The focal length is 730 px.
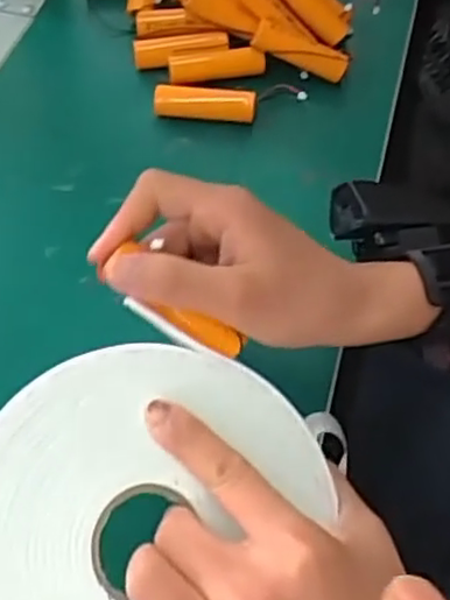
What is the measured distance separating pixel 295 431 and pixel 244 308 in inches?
2.20

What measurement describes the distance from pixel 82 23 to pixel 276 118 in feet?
0.62

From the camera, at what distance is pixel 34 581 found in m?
0.30

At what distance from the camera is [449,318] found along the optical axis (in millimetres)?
346

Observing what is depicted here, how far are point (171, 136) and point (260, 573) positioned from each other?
0.32m

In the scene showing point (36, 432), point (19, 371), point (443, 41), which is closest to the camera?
point (36, 432)

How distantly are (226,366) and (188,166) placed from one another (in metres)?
0.22

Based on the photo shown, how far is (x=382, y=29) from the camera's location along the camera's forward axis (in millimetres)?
554

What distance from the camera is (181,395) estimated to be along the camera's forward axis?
0.32 metres

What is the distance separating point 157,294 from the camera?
1.039 ft

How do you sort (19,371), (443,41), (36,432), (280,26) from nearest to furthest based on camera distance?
1. (36,432)
2. (19,371)
3. (280,26)
4. (443,41)

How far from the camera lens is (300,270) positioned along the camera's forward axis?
32.5 centimetres

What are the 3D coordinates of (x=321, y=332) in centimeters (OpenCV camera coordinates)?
(4.2, 1.3, 33.4)

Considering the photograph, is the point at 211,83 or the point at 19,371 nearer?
the point at 19,371

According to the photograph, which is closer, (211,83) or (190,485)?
(190,485)

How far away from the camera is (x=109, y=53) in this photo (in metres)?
0.55

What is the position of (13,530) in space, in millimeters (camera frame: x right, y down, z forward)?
(-82, 86, 296)

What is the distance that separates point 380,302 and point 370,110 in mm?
229

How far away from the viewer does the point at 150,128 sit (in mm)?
515

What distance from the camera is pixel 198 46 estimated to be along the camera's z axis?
52.4 cm

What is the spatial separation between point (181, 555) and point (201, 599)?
0.062 ft

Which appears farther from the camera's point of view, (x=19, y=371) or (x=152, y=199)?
(x=19, y=371)

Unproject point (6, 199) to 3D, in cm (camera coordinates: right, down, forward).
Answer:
(-14.3, -6.6, 47.0)
